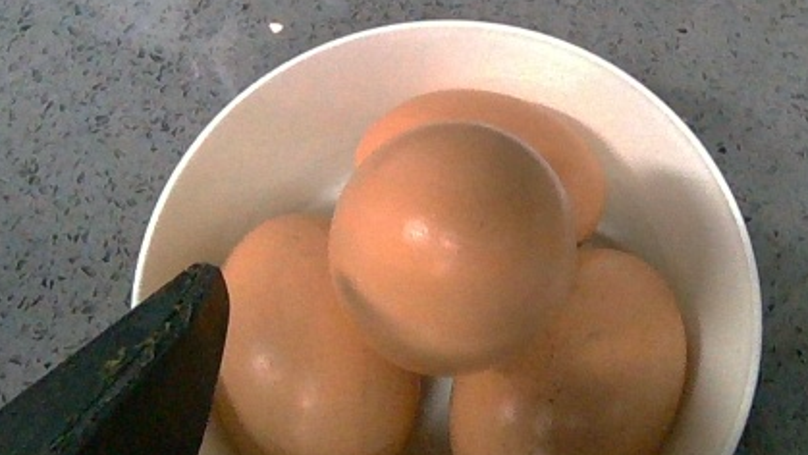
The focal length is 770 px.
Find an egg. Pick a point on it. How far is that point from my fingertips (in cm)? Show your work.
Where the fingertips would meet: at (520, 289), depth ≈ 10.0 cm
Egg: at (452, 232), depth ≈ 11.2 cm
Forward = object depth - fingertip depth = 11.2 - 10.0 = 1.2 cm
Right of the fingertips ≈ -0.9 cm
Down from the fingertips ≈ -0.6 cm
Straight-line distance = √(forward² + right² + down²) = √(1.2² + (-0.9)² + (-0.6)²) = 1.6 cm
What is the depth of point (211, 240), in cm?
15.9
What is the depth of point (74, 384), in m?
0.076
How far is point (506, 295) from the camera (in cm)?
11.3
